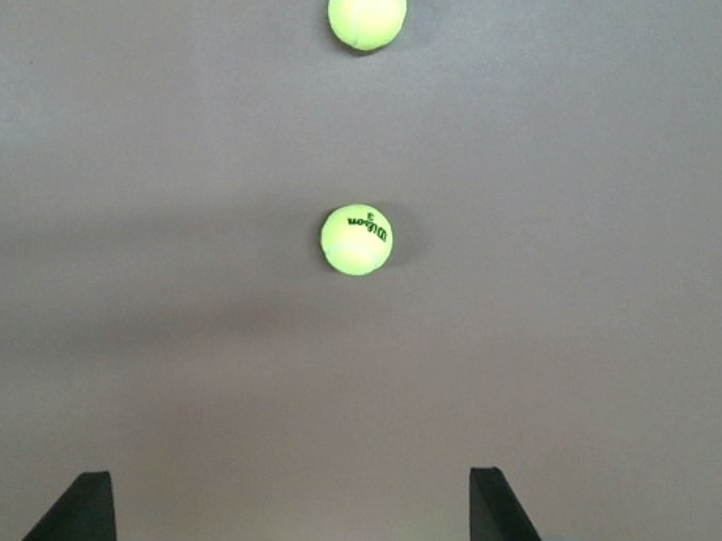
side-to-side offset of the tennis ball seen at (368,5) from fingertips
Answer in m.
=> 0.045 right
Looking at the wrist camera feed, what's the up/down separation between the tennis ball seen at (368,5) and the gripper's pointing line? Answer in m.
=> 0.231 up
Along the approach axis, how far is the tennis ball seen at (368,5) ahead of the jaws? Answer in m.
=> 0.371
